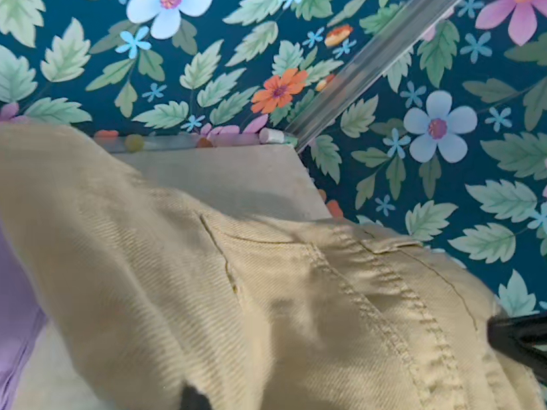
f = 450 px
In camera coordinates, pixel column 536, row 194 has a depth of 59.2 centimetres.
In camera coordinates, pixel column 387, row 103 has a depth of 67.8 centimetres.
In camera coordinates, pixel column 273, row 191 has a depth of 63.8 centimetres.
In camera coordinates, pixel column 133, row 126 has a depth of 53.0 centimetres.
